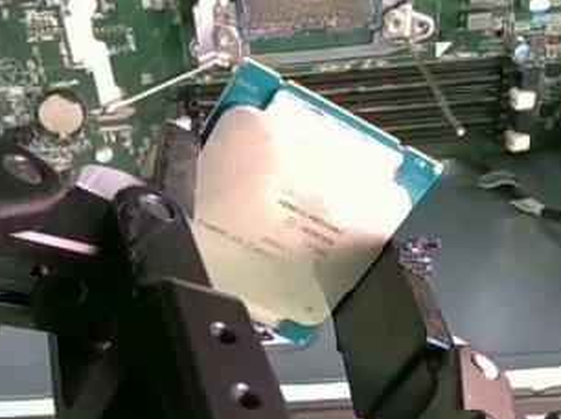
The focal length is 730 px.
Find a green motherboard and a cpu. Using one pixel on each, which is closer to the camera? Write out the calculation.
Green motherboard: pixel (15, 26), depth: about 30.9 cm
Cpu: pixel (311, 212), depth: about 14.4 cm
Depths: 14.4 < 30.9
Closer: cpu
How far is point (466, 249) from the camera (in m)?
0.29
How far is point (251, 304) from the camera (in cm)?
15.3
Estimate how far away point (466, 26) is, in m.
0.30
